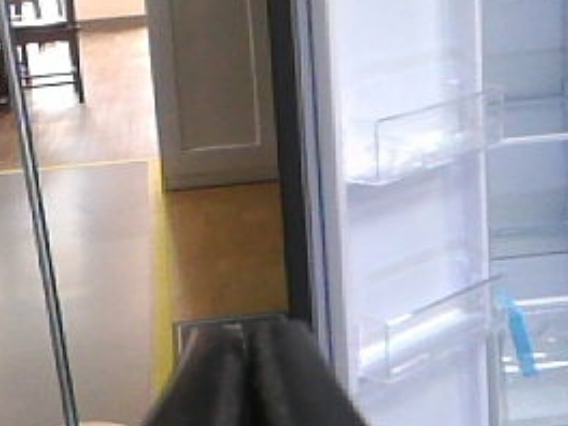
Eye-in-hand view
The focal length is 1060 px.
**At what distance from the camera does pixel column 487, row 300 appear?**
about 162 cm

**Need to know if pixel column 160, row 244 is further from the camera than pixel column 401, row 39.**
yes

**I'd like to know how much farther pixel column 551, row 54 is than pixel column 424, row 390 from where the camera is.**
about 54 cm

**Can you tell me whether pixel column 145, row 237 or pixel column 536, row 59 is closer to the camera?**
pixel column 536, row 59

